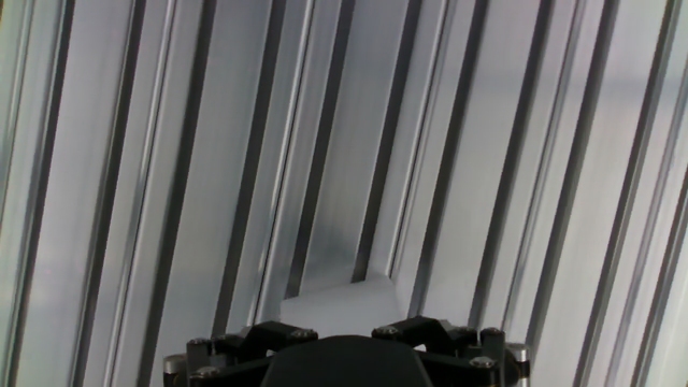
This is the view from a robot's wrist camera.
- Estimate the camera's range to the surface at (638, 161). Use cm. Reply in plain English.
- It's about 31.4 centimeters away.
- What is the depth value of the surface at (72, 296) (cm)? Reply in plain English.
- The surface at (72, 296) sits about 30.1 centimeters away.
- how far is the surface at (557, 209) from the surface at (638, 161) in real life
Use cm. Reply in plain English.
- It's about 6.0 centimeters.
